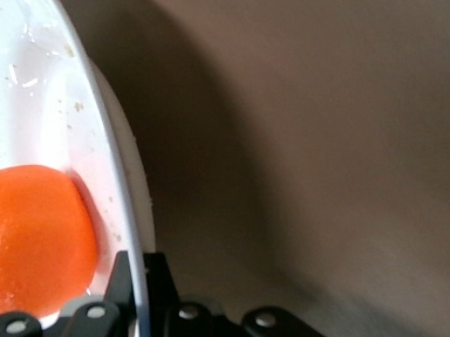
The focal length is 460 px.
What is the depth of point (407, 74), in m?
0.103
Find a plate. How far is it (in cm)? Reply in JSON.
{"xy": [46, 108], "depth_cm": 24.5}
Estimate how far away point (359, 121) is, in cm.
11.5
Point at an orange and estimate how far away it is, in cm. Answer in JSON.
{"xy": [27, 241], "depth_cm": 20.3}
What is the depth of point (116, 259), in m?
0.149
